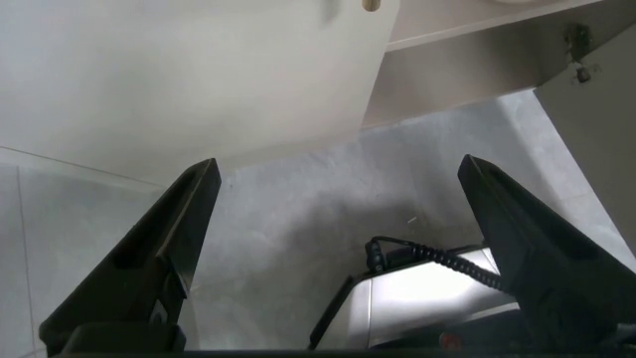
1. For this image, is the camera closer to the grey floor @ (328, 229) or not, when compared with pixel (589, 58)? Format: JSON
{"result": false}
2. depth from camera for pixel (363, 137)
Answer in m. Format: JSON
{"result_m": 0.753}
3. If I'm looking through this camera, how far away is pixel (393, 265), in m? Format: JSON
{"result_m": 0.507}
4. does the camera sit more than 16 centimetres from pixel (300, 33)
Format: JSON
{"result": true}
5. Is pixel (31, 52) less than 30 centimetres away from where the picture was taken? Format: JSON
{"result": true}
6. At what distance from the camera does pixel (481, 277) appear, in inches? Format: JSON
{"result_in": 18.7}
